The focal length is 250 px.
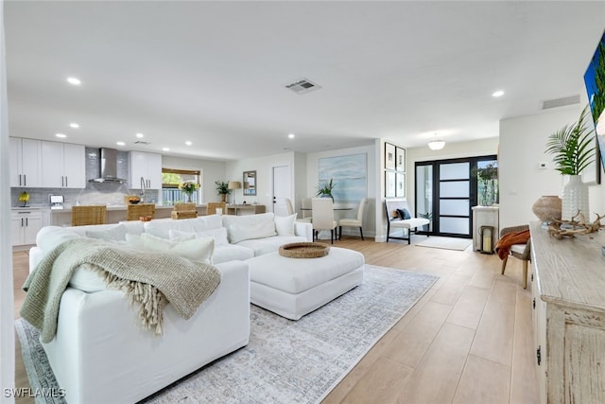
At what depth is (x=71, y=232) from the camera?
2332 millimetres

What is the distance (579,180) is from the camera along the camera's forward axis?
191 centimetres

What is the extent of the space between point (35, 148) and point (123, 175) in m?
1.73

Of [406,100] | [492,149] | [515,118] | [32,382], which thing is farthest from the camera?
[492,149]

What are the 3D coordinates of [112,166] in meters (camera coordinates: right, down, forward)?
(-4.87, -0.90, 6.53)

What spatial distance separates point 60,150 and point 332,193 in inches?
262

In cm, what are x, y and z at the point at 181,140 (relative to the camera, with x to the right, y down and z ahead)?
(-278, -140, 581)

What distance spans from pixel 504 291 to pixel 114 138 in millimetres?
7275

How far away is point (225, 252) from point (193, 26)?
2.21 meters

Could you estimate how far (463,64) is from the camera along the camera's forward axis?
98.3 inches

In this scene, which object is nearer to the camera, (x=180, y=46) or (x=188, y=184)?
(x=180, y=46)

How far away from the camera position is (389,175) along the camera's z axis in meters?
6.22

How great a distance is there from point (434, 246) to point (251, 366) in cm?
479

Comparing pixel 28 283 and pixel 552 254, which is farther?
pixel 28 283

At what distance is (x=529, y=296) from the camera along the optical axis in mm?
2668

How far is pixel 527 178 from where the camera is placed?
163 inches

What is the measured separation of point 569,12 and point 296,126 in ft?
11.8

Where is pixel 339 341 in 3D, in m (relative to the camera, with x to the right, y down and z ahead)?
(0.28, 1.04, 1.89)

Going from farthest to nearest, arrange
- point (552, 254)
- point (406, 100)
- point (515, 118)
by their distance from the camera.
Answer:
point (515, 118)
point (406, 100)
point (552, 254)

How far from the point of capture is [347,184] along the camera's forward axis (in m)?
7.06

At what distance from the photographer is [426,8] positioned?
1744mm

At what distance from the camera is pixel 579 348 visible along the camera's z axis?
706 millimetres
